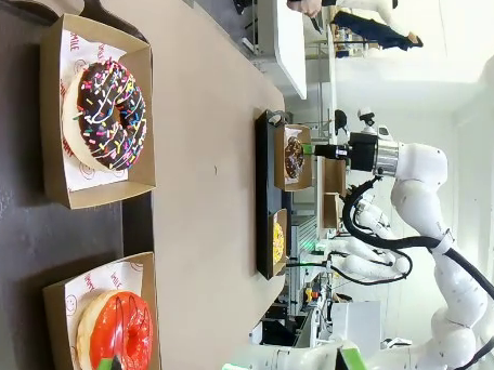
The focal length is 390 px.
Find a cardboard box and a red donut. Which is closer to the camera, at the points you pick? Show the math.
Cardboard box: at (281, 216), depth ≈ 95.8 cm
Red donut: at (114, 328), depth ≈ 31.5 cm
Depths: 31.5 < 95.8
Closer: red donut
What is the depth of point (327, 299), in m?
2.993
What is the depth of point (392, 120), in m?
4.163
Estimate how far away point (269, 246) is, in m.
0.869
